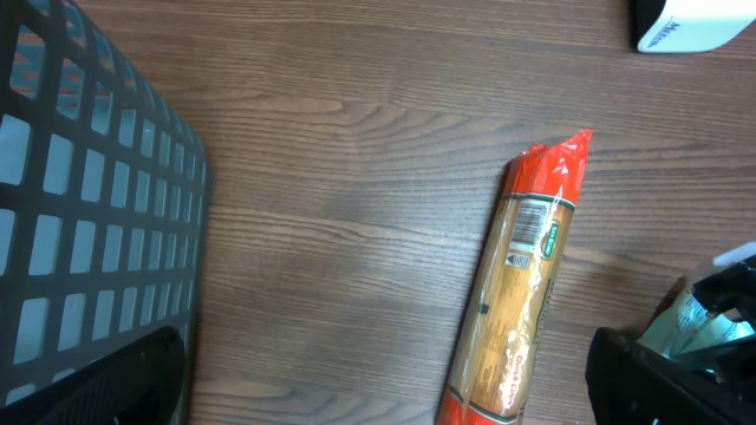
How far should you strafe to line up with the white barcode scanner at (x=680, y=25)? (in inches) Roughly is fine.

right by 11 inches

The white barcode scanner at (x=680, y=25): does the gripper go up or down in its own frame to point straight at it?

up

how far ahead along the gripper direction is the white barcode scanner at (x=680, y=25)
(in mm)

324 millimetres

